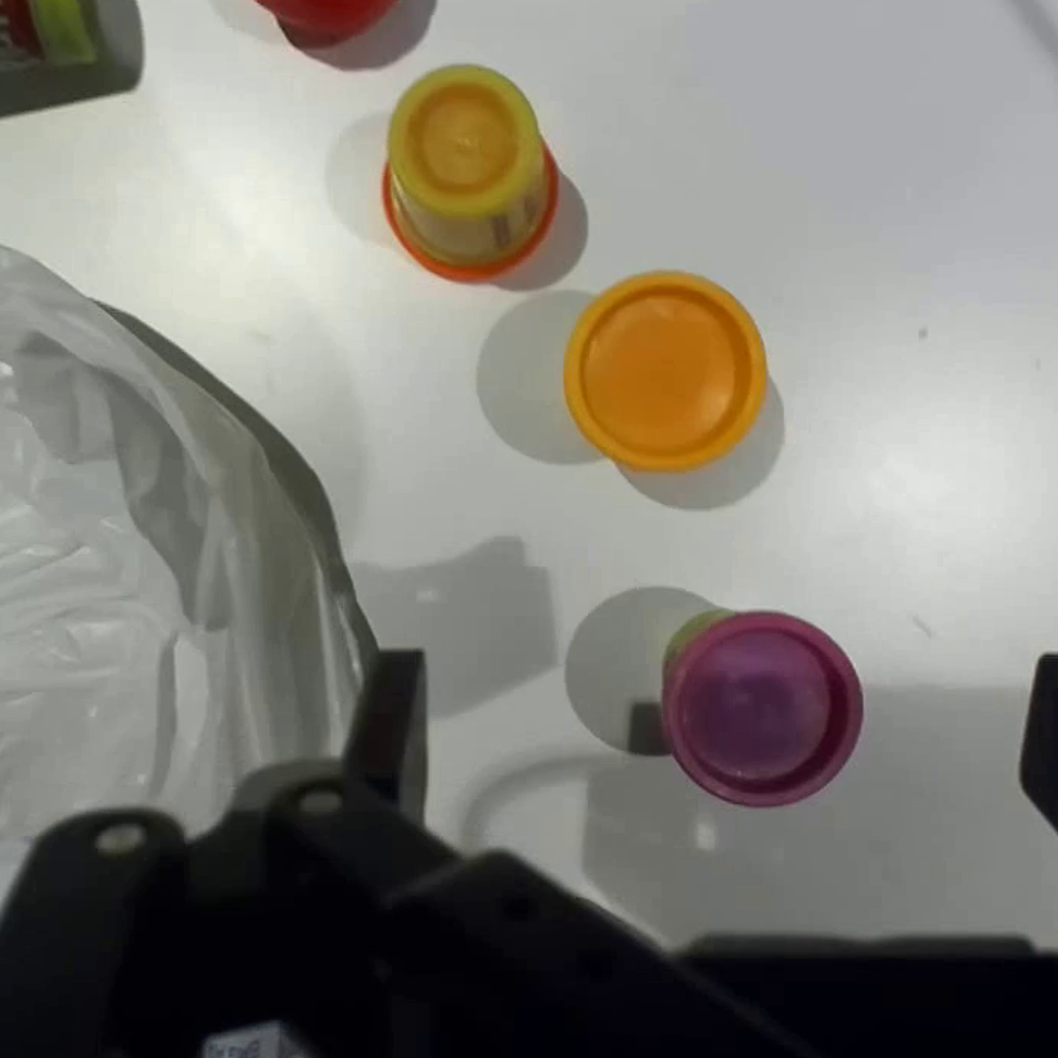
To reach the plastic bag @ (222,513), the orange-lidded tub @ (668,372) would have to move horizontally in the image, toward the left.
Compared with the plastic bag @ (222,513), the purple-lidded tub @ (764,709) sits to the right in the photo.
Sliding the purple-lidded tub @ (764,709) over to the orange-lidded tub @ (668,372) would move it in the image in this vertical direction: up.
